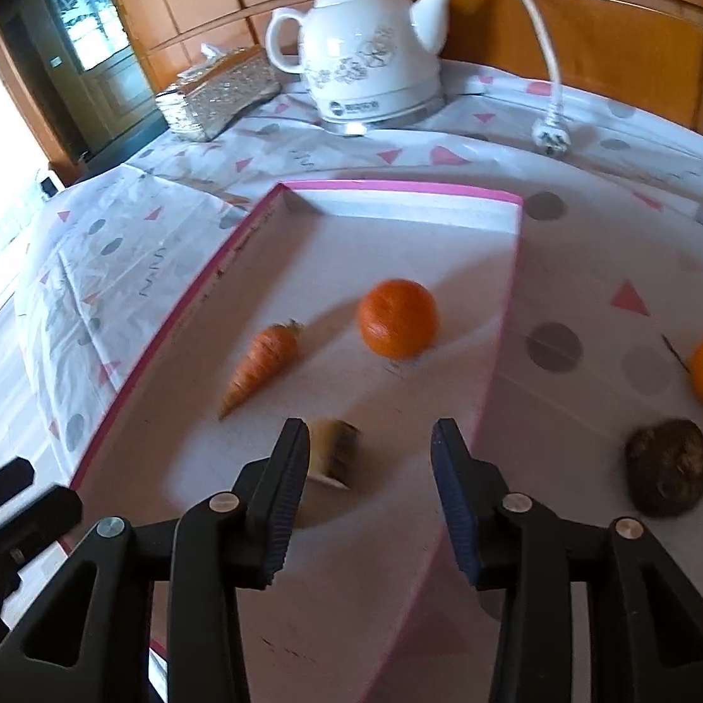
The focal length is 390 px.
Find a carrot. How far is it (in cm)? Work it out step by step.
Pixel: (261, 367)
Edge pixels: (246, 353), (269, 383)
Size in the image = sqrt((269 - 246)^2 + (383 - 353)^2) = 38 px
Actual size ≈ 2.1 cm
Depth = focal length * actual size / size in the image = 390 * 2.1 / 38 = 21.6 cm
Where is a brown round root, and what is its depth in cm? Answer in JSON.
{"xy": [669, 467], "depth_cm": 11.9}
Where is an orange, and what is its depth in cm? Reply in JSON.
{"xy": [398, 318], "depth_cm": 17.7}
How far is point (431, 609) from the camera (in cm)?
12.7
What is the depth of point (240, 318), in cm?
24.4
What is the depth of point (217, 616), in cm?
4.5
